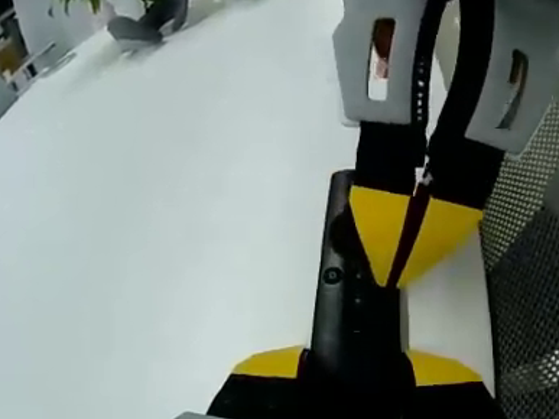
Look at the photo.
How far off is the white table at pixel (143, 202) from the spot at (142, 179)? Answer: Roughly 2.6 centimetres.
